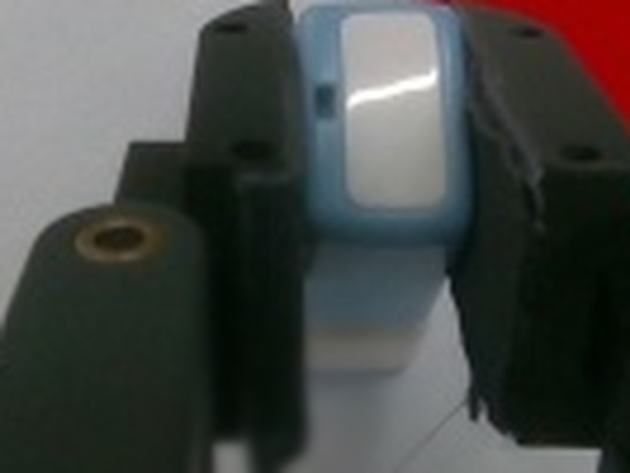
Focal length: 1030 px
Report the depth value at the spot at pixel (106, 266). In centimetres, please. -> 7.6 centimetres
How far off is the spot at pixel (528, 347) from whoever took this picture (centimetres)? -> 9.0 centimetres
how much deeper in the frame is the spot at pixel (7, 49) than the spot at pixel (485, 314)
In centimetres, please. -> 6.9 centimetres
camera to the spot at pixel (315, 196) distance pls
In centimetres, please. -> 9.9 centimetres
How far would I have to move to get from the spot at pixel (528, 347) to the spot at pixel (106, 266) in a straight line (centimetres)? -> 3.8 centimetres
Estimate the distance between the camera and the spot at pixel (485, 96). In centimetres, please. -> 9.8 centimetres
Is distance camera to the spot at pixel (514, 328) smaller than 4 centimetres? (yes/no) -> no
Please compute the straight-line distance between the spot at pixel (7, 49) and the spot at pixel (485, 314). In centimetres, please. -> 10.3 centimetres
